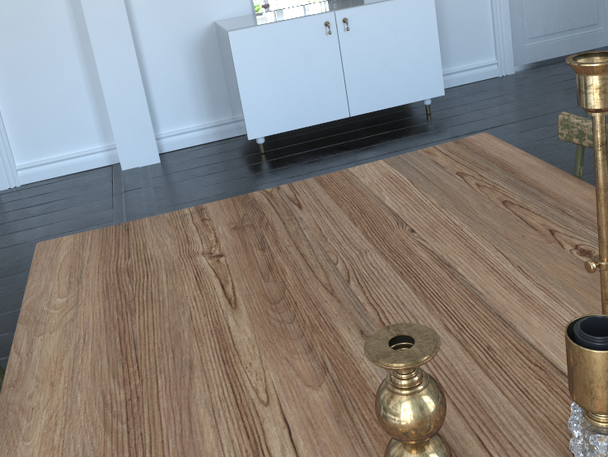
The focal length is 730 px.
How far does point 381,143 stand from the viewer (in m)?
3.97

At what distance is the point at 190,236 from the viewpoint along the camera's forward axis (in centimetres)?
142

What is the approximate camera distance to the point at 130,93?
162 inches

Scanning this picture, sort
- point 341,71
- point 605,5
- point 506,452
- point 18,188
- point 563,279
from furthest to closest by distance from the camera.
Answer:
point 605,5 → point 18,188 → point 341,71 → point 563,279 → point 506,452

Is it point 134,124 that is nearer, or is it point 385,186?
point 385,186

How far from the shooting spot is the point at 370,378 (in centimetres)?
94

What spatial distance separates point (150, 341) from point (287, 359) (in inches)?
8.8

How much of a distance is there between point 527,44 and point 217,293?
4320 millimetres

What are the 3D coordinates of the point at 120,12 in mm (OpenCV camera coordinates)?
(-1021, -1190, 3937)

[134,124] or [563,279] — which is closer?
[563,279]

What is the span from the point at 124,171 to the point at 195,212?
9.35 feet

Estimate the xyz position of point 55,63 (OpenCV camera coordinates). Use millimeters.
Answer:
(-1433, -944, 4143)

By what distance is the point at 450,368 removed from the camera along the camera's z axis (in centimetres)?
93

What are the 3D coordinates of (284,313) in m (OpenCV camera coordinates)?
(-0.03, 0.12, 1.11)

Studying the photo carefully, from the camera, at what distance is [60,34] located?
4086 millimetres

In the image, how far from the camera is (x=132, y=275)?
131 centimetres

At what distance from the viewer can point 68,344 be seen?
1126 millimetres

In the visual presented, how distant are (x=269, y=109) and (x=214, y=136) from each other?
0.65m

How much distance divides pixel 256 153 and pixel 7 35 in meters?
1.54

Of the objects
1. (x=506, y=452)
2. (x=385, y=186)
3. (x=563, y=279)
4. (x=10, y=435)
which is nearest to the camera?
(x=506, y=452)

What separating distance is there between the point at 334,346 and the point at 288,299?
0.16 m

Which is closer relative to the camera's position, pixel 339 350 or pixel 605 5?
pixel 339 350

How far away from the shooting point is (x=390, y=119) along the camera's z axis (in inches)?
172
